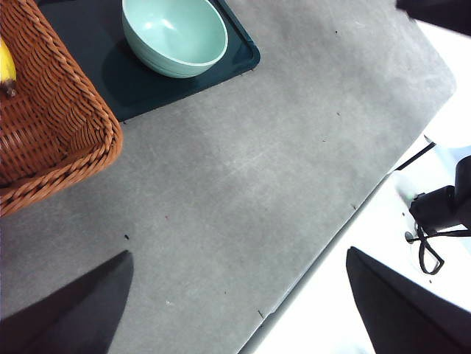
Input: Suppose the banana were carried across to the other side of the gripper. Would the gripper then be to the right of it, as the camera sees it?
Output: no
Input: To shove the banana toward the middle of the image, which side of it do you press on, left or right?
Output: left
